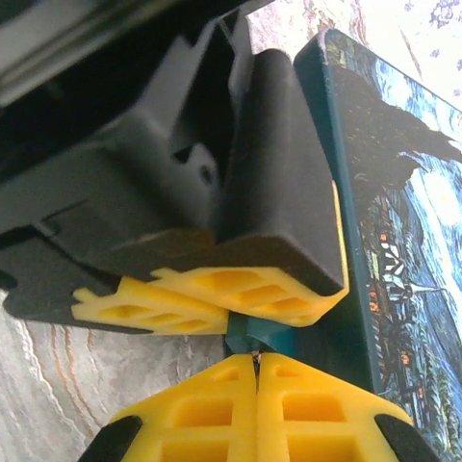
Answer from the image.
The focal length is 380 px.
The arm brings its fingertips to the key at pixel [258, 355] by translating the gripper zero millimetres to the right, seven millimetres up and one millimetre back.
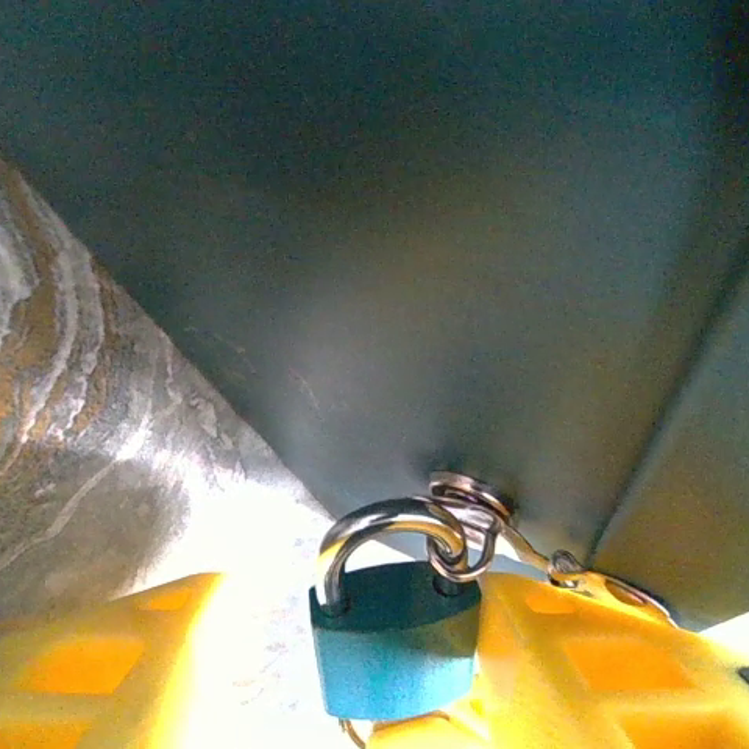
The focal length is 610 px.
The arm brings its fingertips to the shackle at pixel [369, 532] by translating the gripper two millimetres to the right, twelve millimetres up and two millimetres forward.
